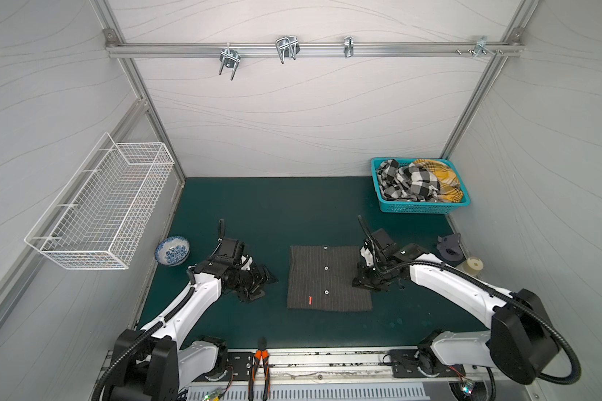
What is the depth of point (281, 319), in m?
0.82
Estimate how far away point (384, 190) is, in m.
1.11
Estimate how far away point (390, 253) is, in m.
0.68
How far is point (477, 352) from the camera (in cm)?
52.8
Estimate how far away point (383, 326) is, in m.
0.83
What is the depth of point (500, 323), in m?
0.42
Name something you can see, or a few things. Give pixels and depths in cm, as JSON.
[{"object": "grey pinstriped long sleeve shirt", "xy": [315, 283], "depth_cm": 88.1}, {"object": "orange black pliers", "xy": [262, 352], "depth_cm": 76.6}, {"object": "yellow patterned shirt", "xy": [448, 183], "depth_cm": 108.3}, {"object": "teal plastic basket", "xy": [386, 206], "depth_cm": 107.2}, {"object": "black white checked shirt", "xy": [413, 181], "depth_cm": 105.1}]
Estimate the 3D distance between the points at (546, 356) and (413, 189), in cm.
67.7
